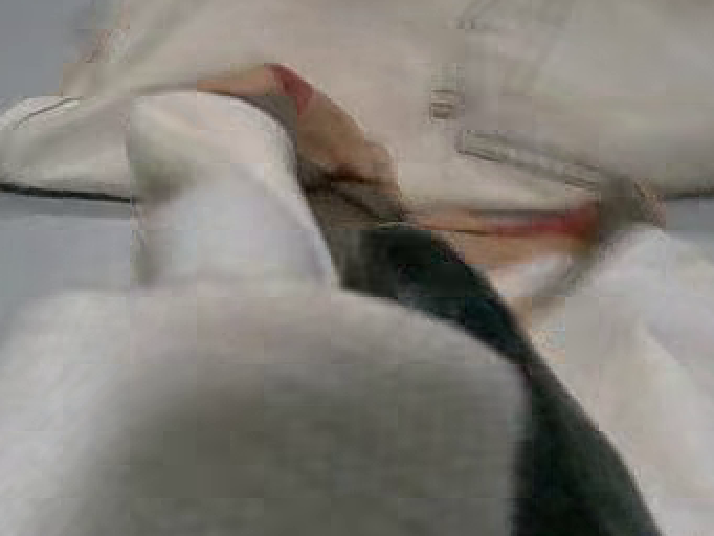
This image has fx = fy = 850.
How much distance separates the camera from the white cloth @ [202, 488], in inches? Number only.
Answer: 2.9
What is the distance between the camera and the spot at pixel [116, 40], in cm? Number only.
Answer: 41.0
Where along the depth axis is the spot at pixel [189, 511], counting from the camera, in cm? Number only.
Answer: 7.4
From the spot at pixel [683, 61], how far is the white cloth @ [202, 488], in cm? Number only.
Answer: 31.7
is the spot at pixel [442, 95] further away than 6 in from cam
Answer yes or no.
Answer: Yes
